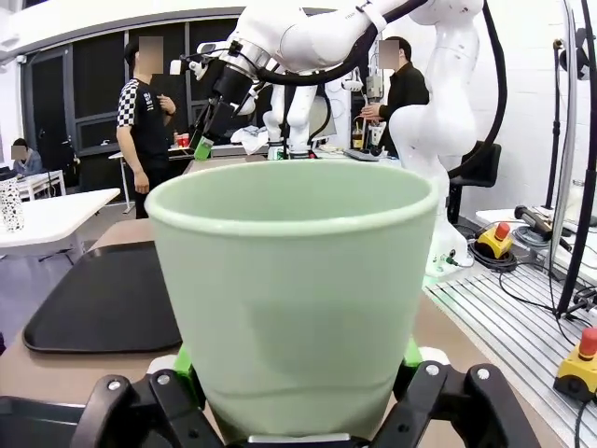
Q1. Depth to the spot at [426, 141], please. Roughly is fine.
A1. 685 mm.

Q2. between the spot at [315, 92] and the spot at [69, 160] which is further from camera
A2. The spot at [69, 160].

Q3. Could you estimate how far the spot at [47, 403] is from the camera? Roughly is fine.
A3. 231 mm.

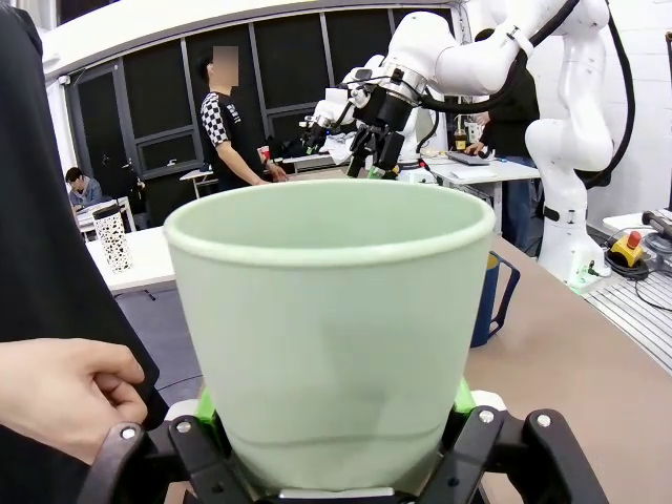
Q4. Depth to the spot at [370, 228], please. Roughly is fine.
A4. 133 mm.

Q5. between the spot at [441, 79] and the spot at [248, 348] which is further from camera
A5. The spot at [441, 79].

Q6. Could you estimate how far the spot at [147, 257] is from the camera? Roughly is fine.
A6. 1049 mm.

